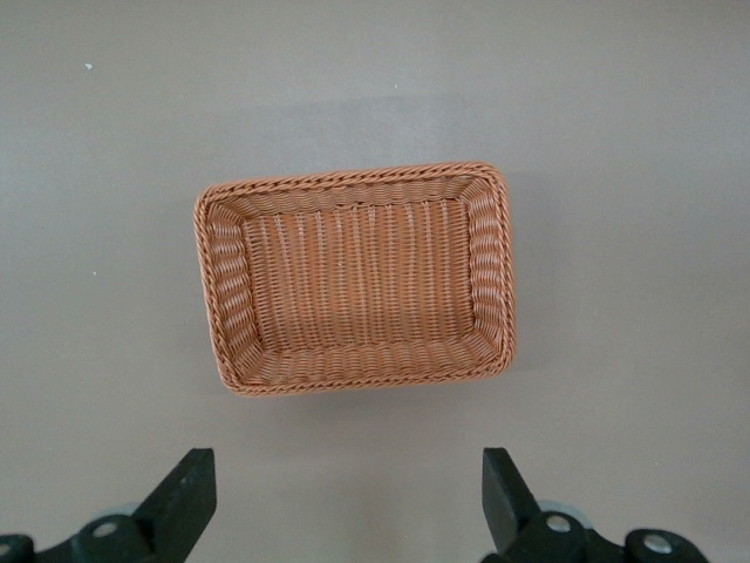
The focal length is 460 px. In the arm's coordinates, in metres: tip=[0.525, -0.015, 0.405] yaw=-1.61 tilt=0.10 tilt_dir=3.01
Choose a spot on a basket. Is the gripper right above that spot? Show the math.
Basket: at (223, 305)
Where the gripper would land: (372, 277)
Offset right in the image: about -0.169 m
Offset up in the image: about -0.021 m
Image right, in the arm's axes = (cos(yaw), sin(yaw)) = (cos(-1.61), sin(-1.61)) = (-0.039, -0.999)
Image up, in the arm's axes = (-sin(yaw), cos(yaw)) = (0.999, -0.039)
Move = offset right * image right + offset up * image up = -0.169 * (-0.039, -0.999) + (-0.021) * (0.999, -0.039) = (-0.014, 0.170) m
Goal = tip + move = (0.525, -0.015) + (-0.014, 0.170) = (0.511, 0.155) m
Length of the move = sqrt((-0.014)^2 + 0.170^2) = 0.171 m
Lined up (within 0.02 m)? 0.171 >= 0.02, so no
